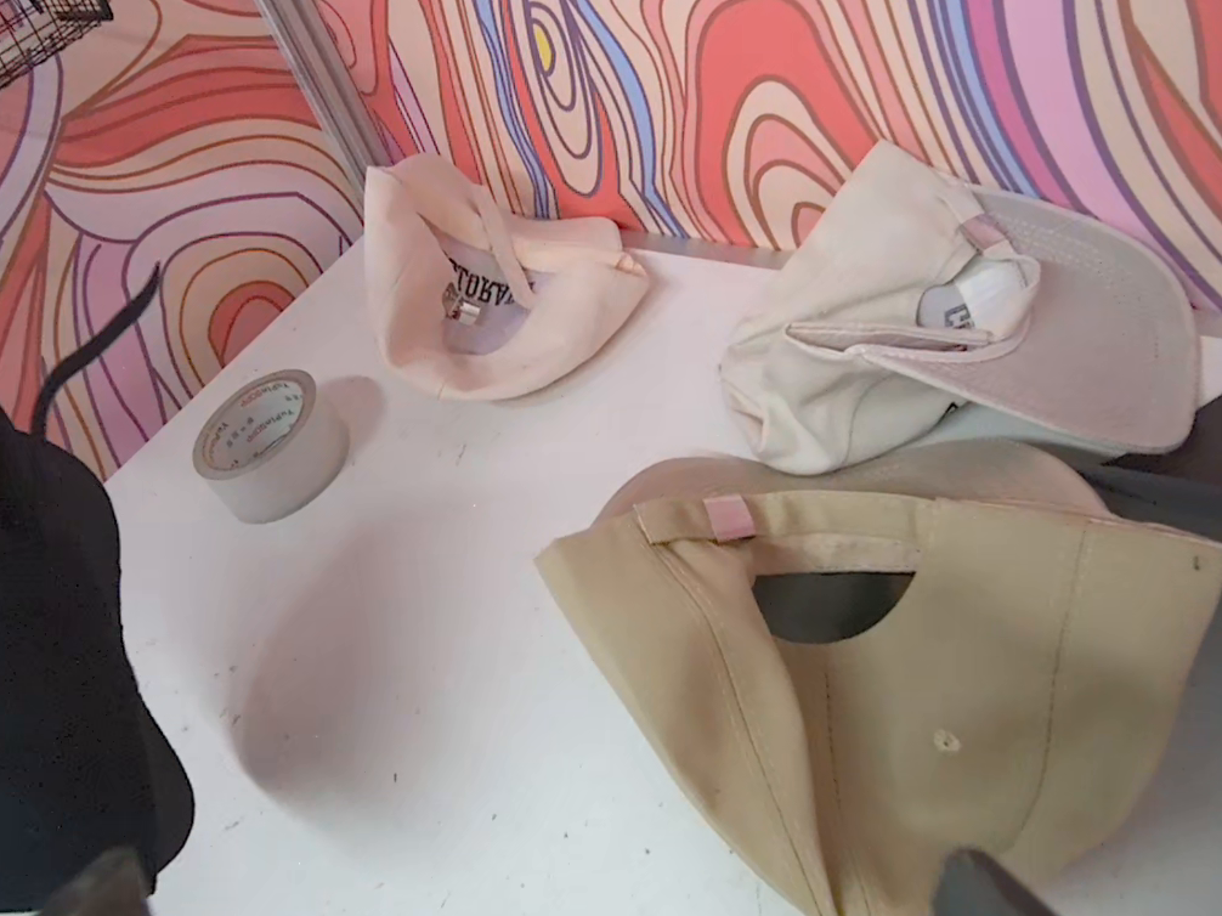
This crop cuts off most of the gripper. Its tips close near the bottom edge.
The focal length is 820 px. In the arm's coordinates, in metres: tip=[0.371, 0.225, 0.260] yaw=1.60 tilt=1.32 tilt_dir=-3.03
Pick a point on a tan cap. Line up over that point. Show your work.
Tan cap: pixel (923, 739)
Spot straight below the gripper: below the picture
Error right in the picture ≈ 0.074 m
Error up in the picture ≈ 0.113 m
Picture right, in the arm's axes = (cos(yaw), sin(yaw)) = (cos(1.60), sin(1.60)) = (-0.029, 1.000)
Picture up, in the arm's axes = (-sin(yaw), cos(yaw)) = (-1.000, -0.029)
Move = error right × picture right + error up × picture up = 0.074 × (-0.029, 1.000) + 0.113 × (-1.000, -0.029) = (-0.115, 0.071) m
Target = tip + move = (0.371, 0.225) + (-0.115, 0.071) = (0.256, 0.296) m
Distance to move = √((-0.115)² + 0.071²) = 0.135 m
Already lined up (within 0.02 m)? 0.135 ≥ 0.02, so no
